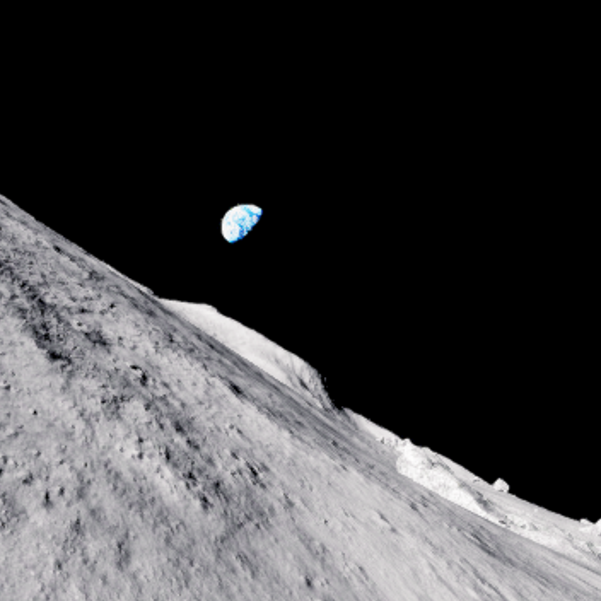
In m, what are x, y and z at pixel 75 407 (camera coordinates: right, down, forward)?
(-7.51, 3.60, 17.07)

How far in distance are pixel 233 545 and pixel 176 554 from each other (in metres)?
2.56

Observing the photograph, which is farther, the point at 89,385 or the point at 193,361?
the point at 193,361

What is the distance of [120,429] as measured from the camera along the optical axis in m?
17.6

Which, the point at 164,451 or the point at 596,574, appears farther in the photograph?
the point at 596,574

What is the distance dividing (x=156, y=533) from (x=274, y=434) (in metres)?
19.1

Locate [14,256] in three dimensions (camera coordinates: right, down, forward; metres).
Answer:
(-19.84, -2.92, 35.49)

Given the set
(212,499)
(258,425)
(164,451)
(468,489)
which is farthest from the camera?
(468,489)

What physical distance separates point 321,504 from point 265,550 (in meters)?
7.83

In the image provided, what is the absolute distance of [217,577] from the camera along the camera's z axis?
12.8 metres

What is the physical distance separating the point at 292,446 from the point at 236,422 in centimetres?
439

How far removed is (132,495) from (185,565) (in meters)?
2.59

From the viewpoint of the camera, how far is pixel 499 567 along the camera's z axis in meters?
29.5

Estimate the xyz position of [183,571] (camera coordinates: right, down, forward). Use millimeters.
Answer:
(-2774, 6384, 12145)

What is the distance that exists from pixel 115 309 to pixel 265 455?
72.9 ft

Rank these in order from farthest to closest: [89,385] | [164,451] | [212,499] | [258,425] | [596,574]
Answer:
[596,574] > [258,425] > [89,385] > [164,451] > [212,499]

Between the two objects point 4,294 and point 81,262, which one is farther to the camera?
point 81,262

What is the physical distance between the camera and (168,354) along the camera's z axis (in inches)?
1473

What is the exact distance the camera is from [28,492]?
11167 mm

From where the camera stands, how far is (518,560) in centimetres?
3396

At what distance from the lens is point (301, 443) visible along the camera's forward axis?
113ft

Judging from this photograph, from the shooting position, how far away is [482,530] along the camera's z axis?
3974 cm

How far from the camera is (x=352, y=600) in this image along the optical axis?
1604 centimetres
